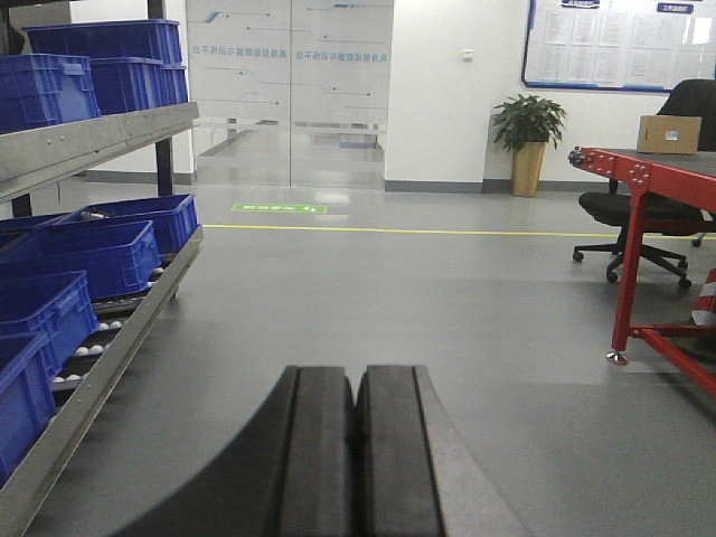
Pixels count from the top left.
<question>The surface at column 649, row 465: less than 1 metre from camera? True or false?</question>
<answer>False.</answer>
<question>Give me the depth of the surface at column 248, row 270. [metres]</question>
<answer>~3.01 metres.</answer>
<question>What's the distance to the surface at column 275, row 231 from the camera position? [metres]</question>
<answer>~3.79 metres.</answer>
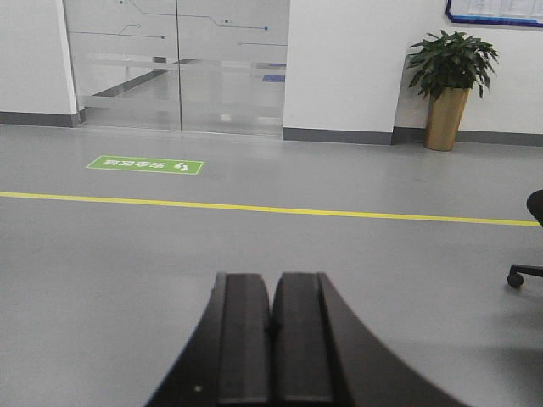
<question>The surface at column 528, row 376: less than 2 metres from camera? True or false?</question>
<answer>True.</answer>
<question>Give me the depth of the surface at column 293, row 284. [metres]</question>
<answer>~0.12 metres.</answer>
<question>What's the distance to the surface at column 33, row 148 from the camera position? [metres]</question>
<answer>~3.11 metres.</answer>
